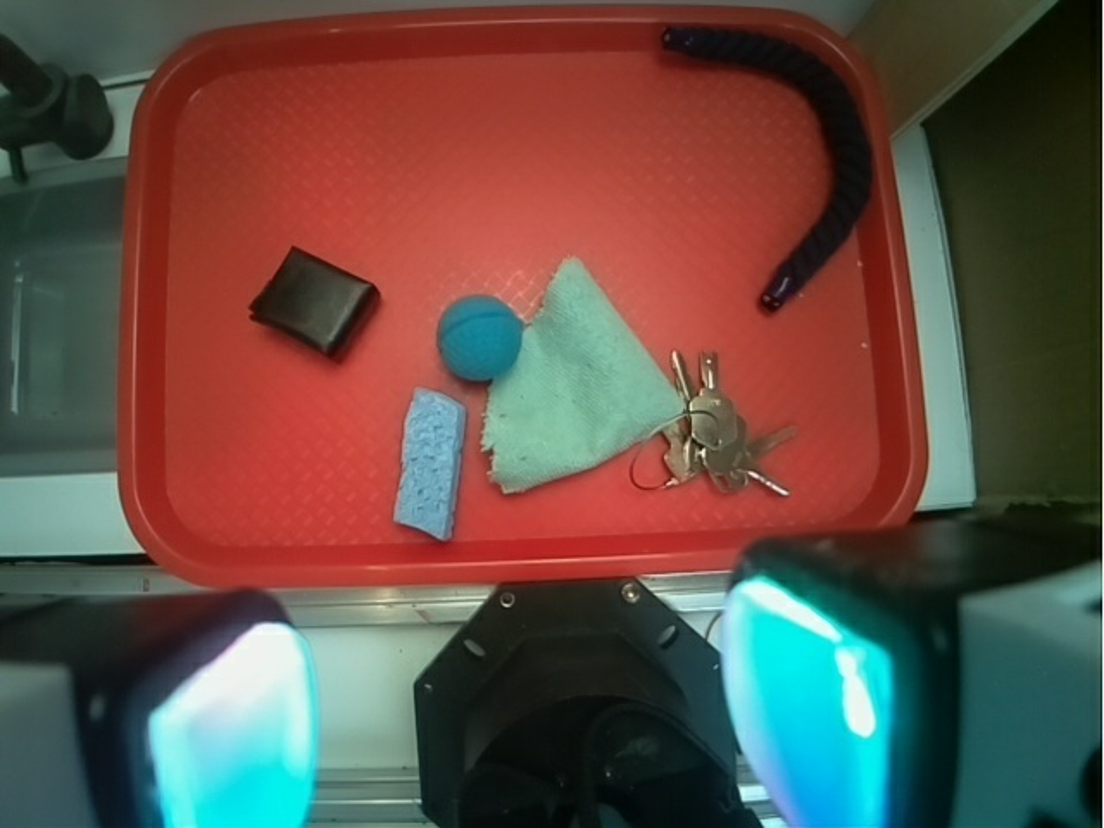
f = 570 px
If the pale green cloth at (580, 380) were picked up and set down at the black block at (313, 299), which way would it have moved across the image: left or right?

left

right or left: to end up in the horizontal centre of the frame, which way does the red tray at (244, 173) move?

right

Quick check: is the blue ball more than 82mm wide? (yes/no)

no

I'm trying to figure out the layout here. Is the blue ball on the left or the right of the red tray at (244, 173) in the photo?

right

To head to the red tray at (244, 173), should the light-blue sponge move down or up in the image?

up

